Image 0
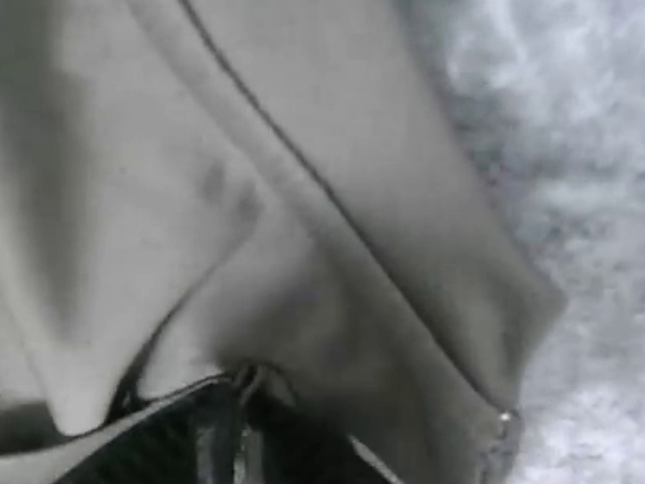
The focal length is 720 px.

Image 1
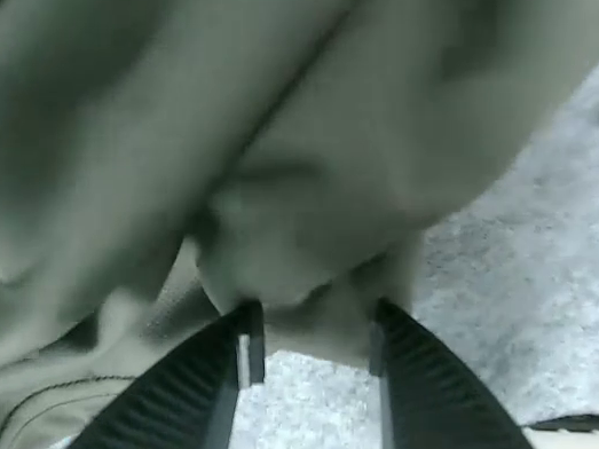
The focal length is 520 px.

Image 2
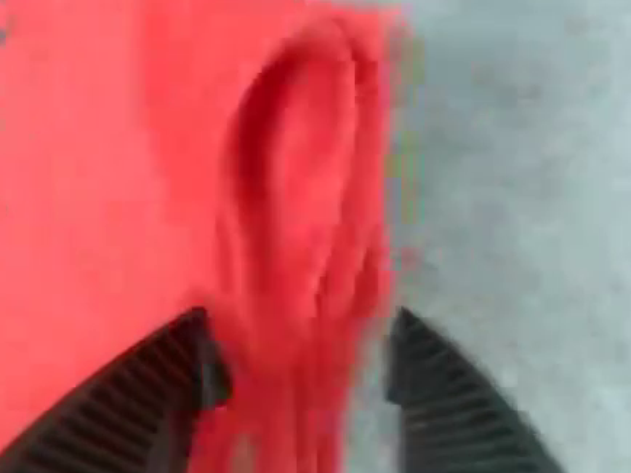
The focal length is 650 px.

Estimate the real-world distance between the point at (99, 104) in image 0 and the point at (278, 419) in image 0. approx. 58 mm
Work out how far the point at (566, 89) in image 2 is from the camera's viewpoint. approx. 190 mm
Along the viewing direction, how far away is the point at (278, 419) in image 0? approx. 115 mm
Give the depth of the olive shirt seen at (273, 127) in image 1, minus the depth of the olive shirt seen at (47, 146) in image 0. 35 mm
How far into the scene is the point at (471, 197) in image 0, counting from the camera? approx. 90 mm
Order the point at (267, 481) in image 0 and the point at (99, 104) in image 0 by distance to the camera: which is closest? the point at (99, 104) in image 0
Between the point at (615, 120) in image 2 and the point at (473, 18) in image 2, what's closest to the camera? the point at (473, 18) in image 2
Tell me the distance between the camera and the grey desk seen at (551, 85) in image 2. approx. 187 mm
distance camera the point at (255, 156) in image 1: approx. 124 mm
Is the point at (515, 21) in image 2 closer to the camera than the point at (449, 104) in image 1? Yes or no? no
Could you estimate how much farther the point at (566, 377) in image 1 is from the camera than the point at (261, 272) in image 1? approx. 59 mm
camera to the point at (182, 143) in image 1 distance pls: approx. 114 mm
